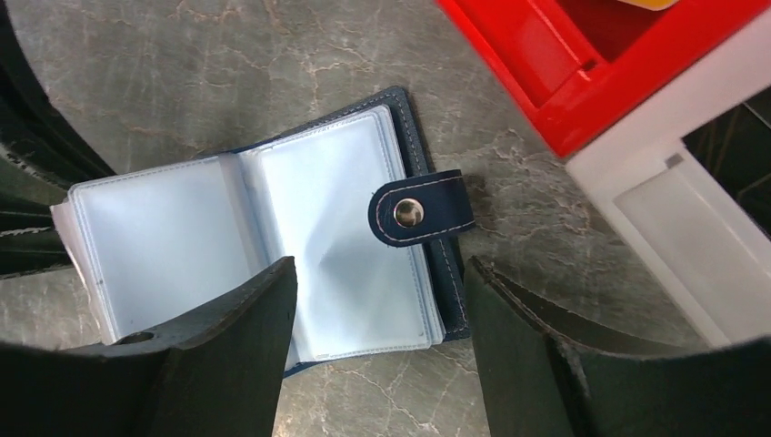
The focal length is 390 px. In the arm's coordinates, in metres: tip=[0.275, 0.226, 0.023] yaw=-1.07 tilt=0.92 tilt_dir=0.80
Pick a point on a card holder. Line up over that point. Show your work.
Card holder: pixel (337, 209)
Where the gripper would land: (384, 262)
Gap right in the image ≈ -0.019 m
Gap up in the image ≈ 0.021 m
Image right, in the arm's axes = (cos(yaw), sin(yaw)) = (cos(-1.07), sin(-1.07)) = (0.480, -0.877)
Image up, in the arm's axes = (-sin(yaw), cos(yaw)) = (0.877, 0.480)
Move = gap right · image right + gap up · image up = -0.019 · (0.480, -0.877) + 0.021 · (0.877, 0.480) = (0.009, 0.027) m
Goal = tip + move = (0.275, 0.226) + (0.009, 0.027) = (0.284, 0.253) m
Length of the move = √(0.009² + 0.027²) = 0.028 m
Already lined up (within 0.02 m)? 0.028 ≥ 0.02, so no
